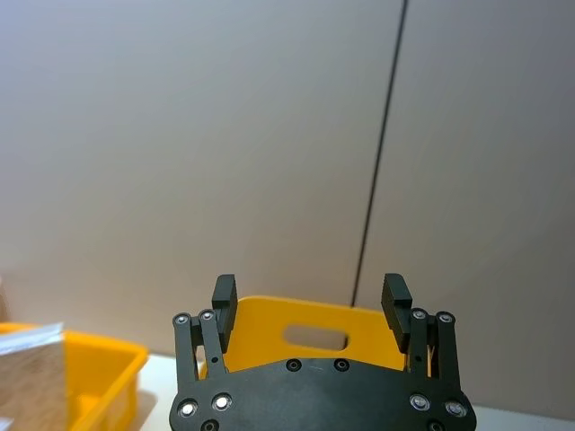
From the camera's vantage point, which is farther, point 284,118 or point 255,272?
point 255,272

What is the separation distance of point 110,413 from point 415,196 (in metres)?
0.368

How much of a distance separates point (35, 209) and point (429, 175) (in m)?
0.474

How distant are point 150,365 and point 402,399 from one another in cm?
43.0

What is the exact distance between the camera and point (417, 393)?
0.110m

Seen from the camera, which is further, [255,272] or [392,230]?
[255,272]

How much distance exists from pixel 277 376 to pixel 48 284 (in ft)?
1.556

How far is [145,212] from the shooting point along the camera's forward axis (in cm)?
42.5

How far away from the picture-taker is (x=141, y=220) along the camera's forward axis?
0.427m

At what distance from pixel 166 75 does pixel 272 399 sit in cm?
37.0

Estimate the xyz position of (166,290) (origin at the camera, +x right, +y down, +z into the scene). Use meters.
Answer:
(-0.156, 0.096, 0.449)

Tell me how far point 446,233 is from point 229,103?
0.281 metres

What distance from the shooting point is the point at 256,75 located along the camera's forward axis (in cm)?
37.6

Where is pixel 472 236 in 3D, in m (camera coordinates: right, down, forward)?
(0.206, 0.024, 0.395)

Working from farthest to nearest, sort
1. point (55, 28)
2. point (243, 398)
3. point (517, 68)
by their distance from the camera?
point (55, 28) → point (517, 68) → point (243, 398)

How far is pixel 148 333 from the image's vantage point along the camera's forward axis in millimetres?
469

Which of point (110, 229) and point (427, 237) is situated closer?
point (427, 237)

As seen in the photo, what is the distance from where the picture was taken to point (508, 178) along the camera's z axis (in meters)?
0.375

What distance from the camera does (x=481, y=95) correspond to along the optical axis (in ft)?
1.179

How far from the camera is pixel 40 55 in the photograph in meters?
0.390

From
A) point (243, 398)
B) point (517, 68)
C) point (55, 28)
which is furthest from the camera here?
point (55, 28)

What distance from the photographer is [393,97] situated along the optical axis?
369 millimetres

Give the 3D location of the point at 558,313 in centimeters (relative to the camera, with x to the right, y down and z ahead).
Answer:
(31.2, 11.4, 40.5)
